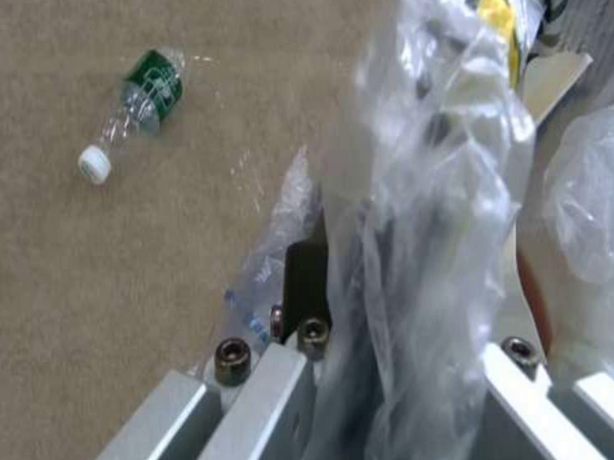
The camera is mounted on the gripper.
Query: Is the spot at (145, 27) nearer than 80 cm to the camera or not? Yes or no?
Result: Yes.
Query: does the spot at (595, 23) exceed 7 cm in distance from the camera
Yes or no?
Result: Yes.
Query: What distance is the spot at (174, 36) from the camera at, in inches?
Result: 24.6 in.
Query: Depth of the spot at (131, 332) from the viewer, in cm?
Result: 44.4 cm.
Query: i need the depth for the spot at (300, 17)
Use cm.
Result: 76.9 cm.
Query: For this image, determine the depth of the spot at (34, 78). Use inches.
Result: 19.9 in.
